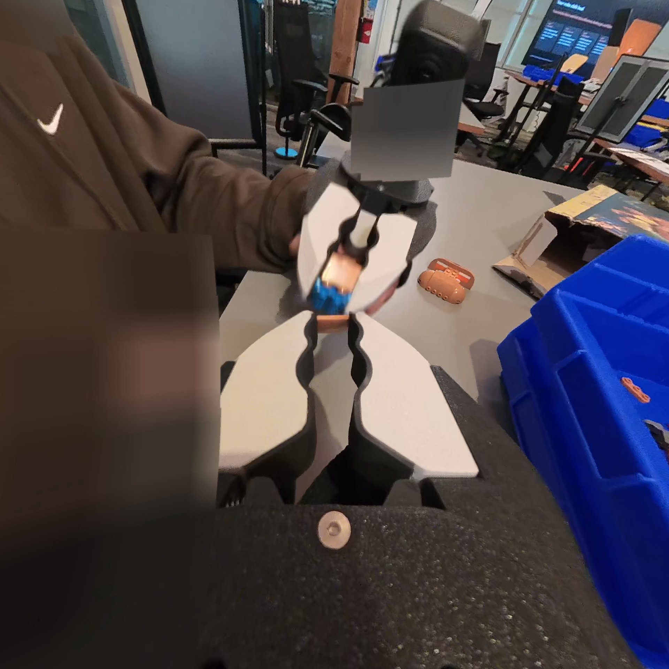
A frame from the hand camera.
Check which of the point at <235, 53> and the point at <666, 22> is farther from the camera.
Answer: the point at <666, 22>
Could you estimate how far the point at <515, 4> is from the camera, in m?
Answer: 4.70 meters
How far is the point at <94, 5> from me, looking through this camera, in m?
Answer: 1.61 meters
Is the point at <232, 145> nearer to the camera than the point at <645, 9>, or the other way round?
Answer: the point at <232, 145>
